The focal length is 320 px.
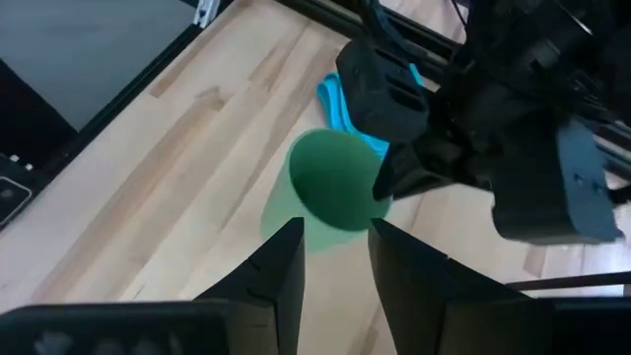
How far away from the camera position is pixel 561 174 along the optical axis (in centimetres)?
13.7

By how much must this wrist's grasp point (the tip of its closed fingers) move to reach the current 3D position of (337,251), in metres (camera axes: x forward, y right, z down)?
(0.251, 0.015, 0.065)

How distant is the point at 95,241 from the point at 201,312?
1.212 feet

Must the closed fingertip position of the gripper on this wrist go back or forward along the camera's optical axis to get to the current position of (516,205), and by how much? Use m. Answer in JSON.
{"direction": "forward", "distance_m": 0.042}

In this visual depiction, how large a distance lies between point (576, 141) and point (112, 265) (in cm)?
38.6

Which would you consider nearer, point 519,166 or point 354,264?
point 519,166

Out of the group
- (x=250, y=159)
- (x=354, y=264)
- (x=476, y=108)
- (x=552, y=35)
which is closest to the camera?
(x=552, y=35)

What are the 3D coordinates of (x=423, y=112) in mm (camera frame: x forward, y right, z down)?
(147, 50, -30)

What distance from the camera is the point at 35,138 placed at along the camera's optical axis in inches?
14.00

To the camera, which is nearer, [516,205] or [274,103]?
[516,205]

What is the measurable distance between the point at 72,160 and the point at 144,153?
7.7cm

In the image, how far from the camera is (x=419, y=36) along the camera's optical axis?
0.483 metres

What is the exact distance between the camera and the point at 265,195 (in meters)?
0.373

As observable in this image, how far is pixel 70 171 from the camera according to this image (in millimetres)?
353

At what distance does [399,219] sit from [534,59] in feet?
0.864

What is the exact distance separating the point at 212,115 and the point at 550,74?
0.353 m

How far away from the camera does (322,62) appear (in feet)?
1.511

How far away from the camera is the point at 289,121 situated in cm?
41.5

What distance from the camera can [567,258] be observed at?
1.295 feet

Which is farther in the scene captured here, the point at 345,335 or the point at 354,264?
the point at 354,264

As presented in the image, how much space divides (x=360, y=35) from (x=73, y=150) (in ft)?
1.318

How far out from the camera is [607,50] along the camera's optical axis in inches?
4.97

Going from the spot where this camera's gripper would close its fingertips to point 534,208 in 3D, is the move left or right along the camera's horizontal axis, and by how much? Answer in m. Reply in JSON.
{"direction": "right", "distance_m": 0.089}

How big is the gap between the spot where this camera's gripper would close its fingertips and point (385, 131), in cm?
5.8

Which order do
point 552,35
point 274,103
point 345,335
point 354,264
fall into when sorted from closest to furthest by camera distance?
point 552,35
point 345,335
point 354,264
point 274,103

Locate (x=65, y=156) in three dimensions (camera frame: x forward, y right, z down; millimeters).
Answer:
(356, -279, -24)

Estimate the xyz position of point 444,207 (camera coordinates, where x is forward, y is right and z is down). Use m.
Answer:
(0.399, 0.161, 0.038)
